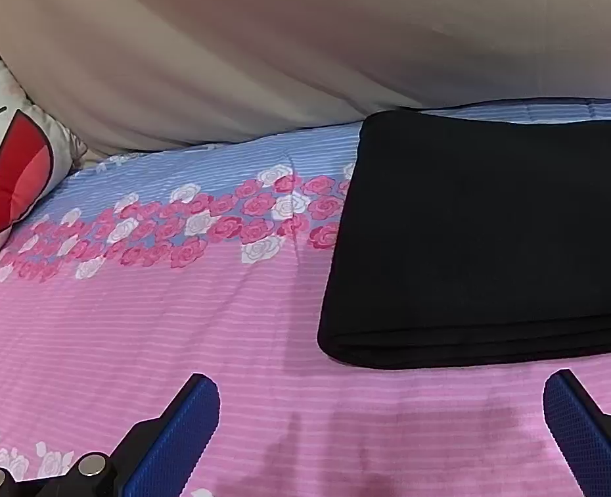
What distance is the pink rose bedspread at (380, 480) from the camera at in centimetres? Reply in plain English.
The distance from the camera to the pink rose bedspread at (380, 480) is 15.6 cm.
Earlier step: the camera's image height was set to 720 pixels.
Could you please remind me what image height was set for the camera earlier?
The camera's image height was set to 720 pixels.
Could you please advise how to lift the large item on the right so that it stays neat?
Grip all the layers and lift slowly
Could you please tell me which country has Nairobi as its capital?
Kenya
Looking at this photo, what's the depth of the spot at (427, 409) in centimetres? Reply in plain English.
The distance between the lens and the spot at (427, 409) is 17.6 cm.
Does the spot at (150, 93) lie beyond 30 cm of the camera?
yes
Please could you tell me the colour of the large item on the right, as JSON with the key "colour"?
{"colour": "black"}
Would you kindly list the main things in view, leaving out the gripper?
Folded cloth, floral bedspread, cushion, beige fabric
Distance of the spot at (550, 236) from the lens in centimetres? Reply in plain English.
The spot at (550, 236) is at a depth of 18.1 cm.
